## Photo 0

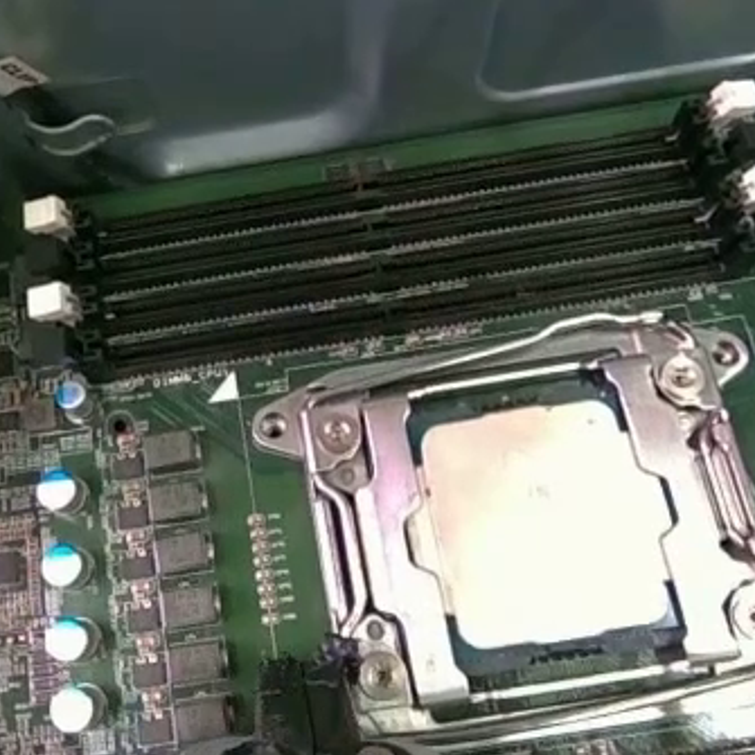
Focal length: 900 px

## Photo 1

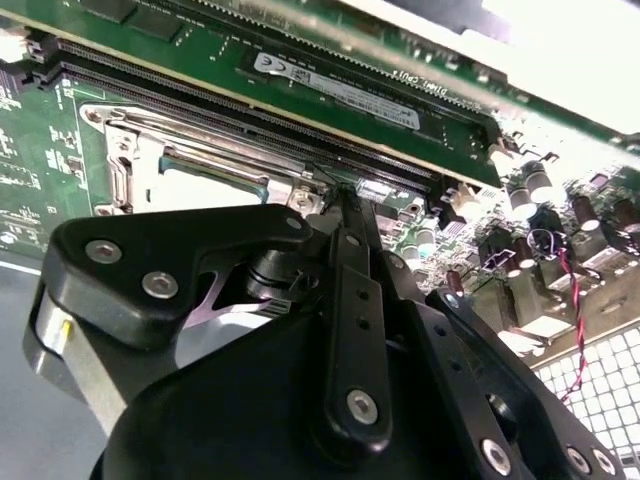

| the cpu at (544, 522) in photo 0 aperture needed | 0.049 meters |
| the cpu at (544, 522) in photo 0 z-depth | 0.169 meters |
